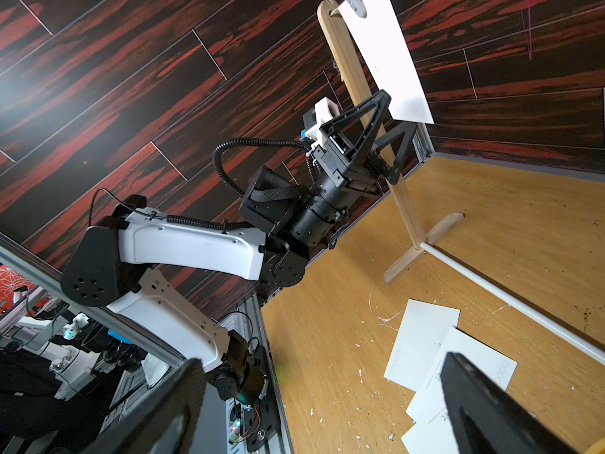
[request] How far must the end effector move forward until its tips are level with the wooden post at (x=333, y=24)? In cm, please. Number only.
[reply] 34.6
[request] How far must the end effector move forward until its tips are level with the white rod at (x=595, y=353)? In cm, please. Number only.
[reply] 15.2
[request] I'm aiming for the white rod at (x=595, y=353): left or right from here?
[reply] right
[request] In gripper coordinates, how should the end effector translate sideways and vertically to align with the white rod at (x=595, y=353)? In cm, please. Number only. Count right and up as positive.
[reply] (33.6, -18.2)
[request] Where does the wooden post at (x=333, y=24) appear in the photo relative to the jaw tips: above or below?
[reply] above
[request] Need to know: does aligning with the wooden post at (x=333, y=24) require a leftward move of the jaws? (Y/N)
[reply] N
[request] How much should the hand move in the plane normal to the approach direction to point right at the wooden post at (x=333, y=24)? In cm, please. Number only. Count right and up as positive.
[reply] (1.5, 15.9)
